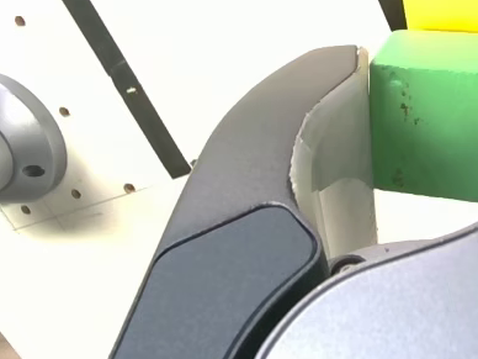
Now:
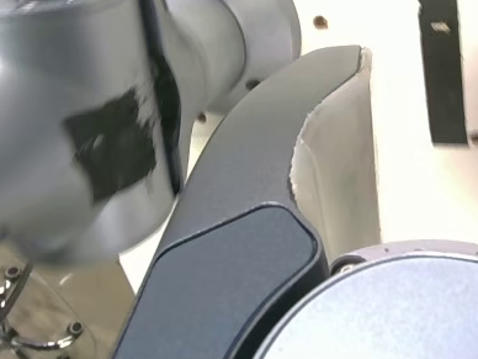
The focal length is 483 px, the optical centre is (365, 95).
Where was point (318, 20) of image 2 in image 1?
[62, 110]
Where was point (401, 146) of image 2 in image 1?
[154, 187]
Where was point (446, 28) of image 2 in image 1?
[134, 90]
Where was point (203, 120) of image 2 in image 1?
[26, 211]
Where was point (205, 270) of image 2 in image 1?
on the gripper
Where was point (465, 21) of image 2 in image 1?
[142, 81]
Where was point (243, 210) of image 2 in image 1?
on the gripper
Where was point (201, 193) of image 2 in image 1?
on the gripper
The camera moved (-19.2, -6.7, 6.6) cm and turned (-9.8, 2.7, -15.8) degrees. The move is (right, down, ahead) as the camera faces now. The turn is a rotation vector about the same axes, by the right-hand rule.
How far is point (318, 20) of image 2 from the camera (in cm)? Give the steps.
In image 1: (62, 110)
Lens distortion: small
Corrected for the turn = (62, 110) rotated by (9.8, -2.7, 15.8) degrees = (41, -65)
Disparity in x = 41 - 318 = -277 px
Pixels from centre = 41 - 365 = -324 px
Depth = (focal length · move right - pixels from centre · move ahead) / disparity = (483 · (-19.2) - (-324) · 6.6) / (-277) = (-9273.6 - (-2138.4)) / (-277) = -7135.2 / (-277) = 25.8 cm
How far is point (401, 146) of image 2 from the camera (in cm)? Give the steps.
In image 1: (154, 187)
Lens distortion: small
Corrected for the turn = (154, 187) rotated by (9.8, -2.7, 15.8) degrees = (122, 41)
Disparity in x = 122 - 401 = -279 px
Pixels from centre = 122 - 365 = -243 px
Depth = (focal length · move right - pixels from centre · move ahead) / disparity = (483 · (-19.2) - (-243) · 6.6) / (-279) = (-9273.6 - (-1603.8)) / (-279) = -7669.8 / (-279) = 27.5 cm
